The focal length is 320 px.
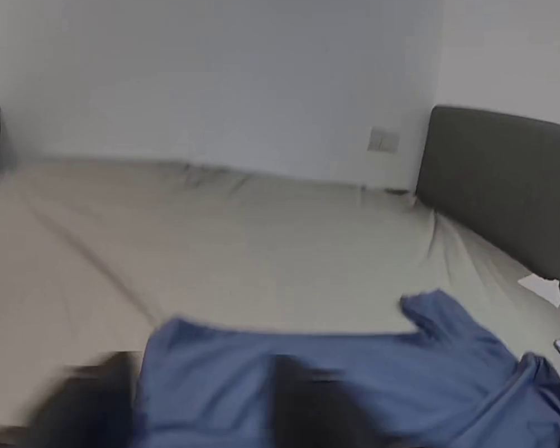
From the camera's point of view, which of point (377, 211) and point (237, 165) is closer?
point (377, 211)

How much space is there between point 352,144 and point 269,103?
0.47 meters

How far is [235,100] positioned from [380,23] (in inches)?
33.87

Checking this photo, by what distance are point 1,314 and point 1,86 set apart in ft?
4.87

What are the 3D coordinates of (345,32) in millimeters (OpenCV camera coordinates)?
(362, -918, 1367)

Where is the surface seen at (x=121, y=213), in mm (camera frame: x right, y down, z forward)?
(-427, -28, 787)

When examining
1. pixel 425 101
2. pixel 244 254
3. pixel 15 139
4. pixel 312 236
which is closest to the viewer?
pixel 244 254

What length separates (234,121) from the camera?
1422mm

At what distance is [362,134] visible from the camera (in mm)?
1571

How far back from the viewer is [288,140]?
1.51 meters

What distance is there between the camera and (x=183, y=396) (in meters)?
0.30

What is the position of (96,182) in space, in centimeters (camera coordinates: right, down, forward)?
(-64.9, -14.9, 99.4)

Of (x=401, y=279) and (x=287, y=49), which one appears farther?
(x=287, y=49)

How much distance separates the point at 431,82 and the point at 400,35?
0.30 meters

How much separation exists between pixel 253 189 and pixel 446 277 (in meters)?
0.77

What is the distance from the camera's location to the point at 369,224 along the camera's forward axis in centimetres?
108.3

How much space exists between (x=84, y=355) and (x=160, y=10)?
1.44m

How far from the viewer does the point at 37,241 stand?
54.9 cm

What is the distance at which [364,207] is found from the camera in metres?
1.27

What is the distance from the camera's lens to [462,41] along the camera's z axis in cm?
130.8

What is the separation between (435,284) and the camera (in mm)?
736

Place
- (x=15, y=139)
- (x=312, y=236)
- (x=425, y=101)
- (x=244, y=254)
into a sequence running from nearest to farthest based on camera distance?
(x=244, y=254) → (x=312, y=236) → (x=15, y=139) → (x=425, y=101)

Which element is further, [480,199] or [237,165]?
[237,165]
